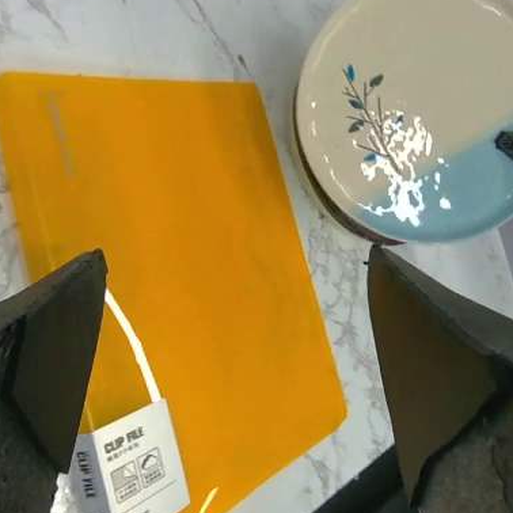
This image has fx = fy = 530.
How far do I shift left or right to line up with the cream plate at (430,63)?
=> 15.3 cm to the right, approximately.
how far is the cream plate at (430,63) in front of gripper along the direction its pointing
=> The cream plate at (430,63) is 27.1 cm ahead.
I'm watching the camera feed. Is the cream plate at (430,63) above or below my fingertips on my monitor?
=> The cream plate at (430,63) appears above the fingertips in the photo.
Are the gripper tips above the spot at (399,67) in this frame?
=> No.
